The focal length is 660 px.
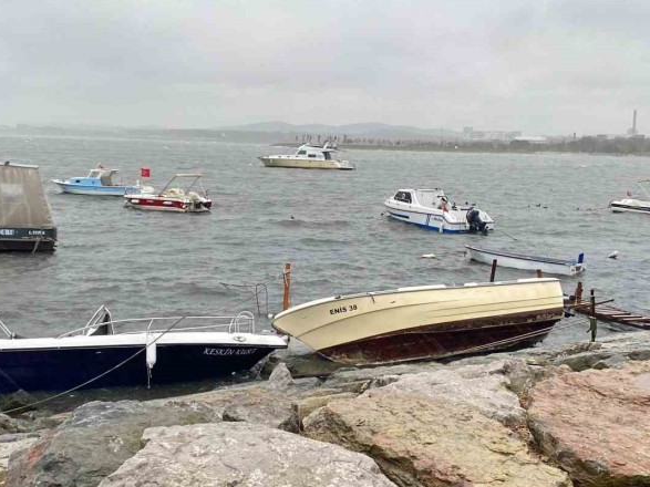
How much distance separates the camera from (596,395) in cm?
565

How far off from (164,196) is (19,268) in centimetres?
1789

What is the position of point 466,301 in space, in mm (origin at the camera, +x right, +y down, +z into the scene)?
(3062, 1255, 14146)

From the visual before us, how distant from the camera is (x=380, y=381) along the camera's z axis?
24.9 ft

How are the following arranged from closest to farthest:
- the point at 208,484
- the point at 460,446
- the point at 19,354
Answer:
the point at 208,484
the point at 460,446
the point at 19,354

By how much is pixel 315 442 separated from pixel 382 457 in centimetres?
49

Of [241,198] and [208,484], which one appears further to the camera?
[241,198]

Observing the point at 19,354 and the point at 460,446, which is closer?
the point at 460,446

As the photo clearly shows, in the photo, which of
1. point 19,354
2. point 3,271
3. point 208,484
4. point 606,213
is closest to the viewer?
point 208,484

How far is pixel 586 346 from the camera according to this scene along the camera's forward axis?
11311 millimetres

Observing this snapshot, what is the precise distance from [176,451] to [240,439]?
1.39ft

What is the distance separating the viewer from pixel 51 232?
26647 millimetres

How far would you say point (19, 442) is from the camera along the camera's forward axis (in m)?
7.78

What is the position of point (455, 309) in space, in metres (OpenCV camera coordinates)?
(2.80, 1.41, 14.05)

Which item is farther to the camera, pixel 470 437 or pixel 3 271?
pixel 3 271

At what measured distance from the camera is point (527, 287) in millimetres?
14943

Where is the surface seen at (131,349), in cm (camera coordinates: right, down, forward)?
(-362, 198, 1262)

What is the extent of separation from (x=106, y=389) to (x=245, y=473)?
962cm

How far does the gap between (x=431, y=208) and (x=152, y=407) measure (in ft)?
107

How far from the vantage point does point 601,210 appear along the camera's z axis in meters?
50.5

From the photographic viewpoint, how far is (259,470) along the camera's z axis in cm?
410

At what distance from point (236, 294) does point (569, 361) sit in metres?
13.8

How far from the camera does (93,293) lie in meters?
21.0
